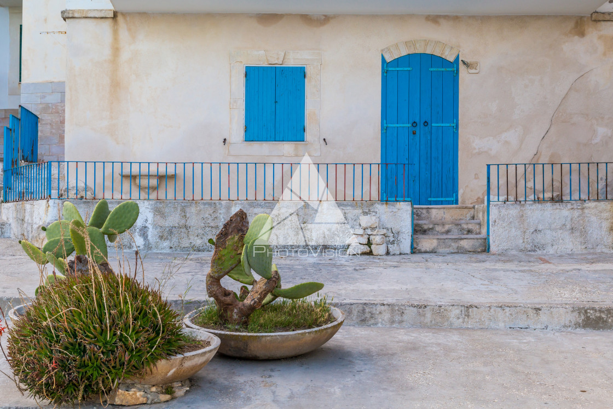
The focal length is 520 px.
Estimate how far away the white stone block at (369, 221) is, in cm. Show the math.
Opposite edges: (359, 221), (379, 221)
Physical span ≈ 27.4 cm
Span in the image = 379 − 359 = 20 px
Distance = focal length × physical span ÷ span in the image = 520 × 27.4 ÷ 20 = 712.4 cm
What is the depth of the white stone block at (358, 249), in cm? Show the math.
Opposite edges: (346, 251), (370, 249)
Physical span ≈ 33.2 cm
Span in the image = √((370 − 346)² + (251 − 249)²) = 24 px
Distance = focal length × physical span ÷ span in the image = 520 × 33.2 ÷ 24 = 719.3 cm
